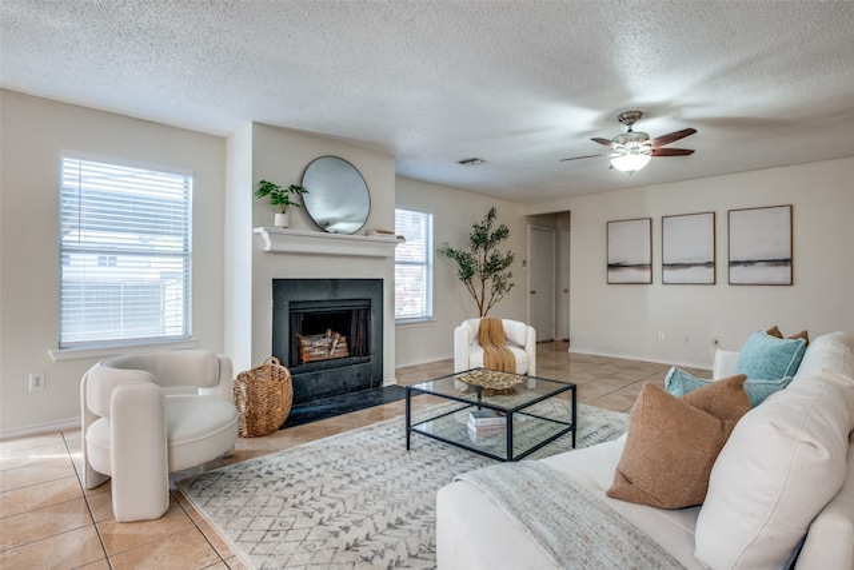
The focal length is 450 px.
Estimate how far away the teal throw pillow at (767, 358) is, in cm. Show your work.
Edge pixels: (738, 355), (804, 355)
Real size ≈ 32.1 cm
Size in the image = 804 - 738 = 66 px
Distance from the camera = focal length * real size / size in the image = 450 * 32.1 / 66 = 218.9 cm
